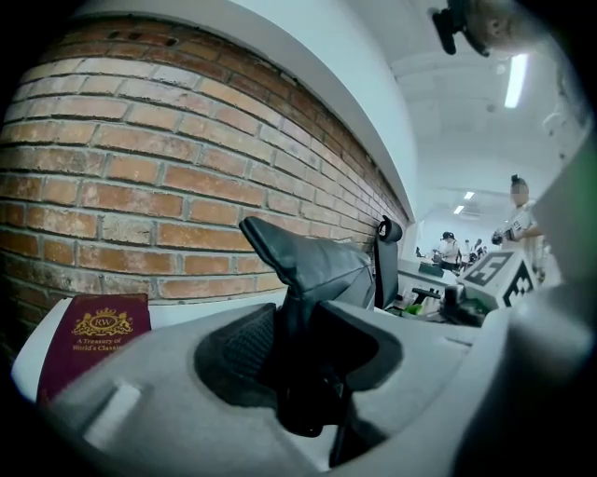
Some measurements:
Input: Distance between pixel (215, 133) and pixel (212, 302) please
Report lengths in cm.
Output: Close to 39.4cm.
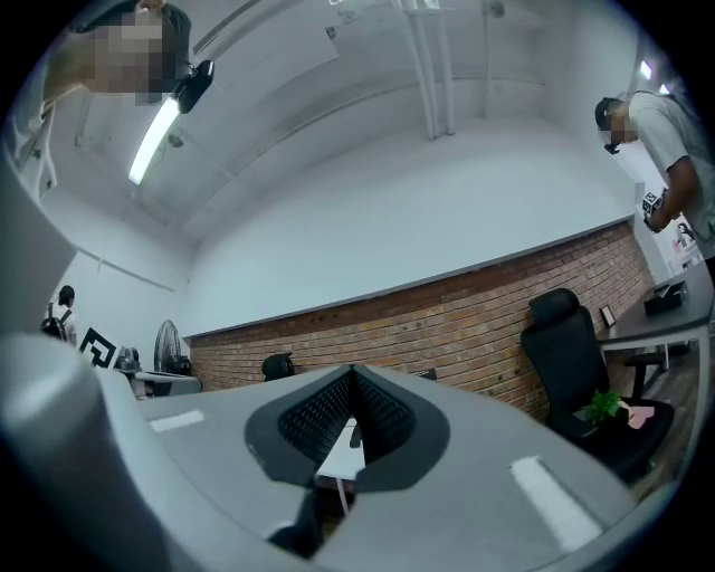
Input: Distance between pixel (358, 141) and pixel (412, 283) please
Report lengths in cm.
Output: Close to 160.3cm.
